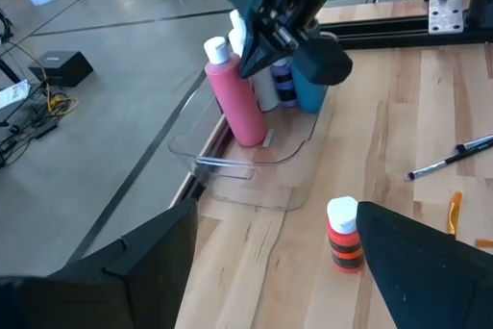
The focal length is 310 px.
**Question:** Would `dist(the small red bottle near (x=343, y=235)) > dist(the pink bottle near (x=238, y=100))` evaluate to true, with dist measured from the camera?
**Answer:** no

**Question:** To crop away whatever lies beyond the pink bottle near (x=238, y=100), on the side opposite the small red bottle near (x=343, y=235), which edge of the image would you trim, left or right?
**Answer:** left

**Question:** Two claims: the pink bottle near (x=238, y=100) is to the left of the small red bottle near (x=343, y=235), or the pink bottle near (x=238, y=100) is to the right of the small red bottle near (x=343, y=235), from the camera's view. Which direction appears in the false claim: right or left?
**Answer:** right

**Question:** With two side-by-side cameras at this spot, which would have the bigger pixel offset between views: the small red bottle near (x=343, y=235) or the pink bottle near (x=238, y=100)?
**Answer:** the small red bottle

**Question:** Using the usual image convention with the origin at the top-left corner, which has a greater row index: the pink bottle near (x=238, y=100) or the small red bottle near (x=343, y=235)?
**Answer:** the small red bottle

